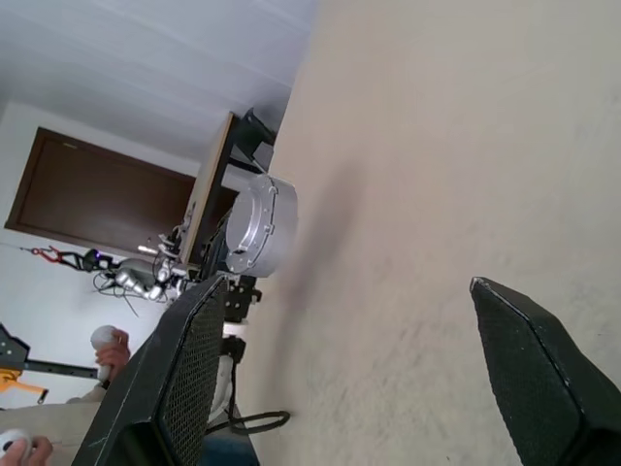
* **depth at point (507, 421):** 3 inches
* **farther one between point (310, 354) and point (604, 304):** point (310, 354)
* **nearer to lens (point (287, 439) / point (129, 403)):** point (129, 403)
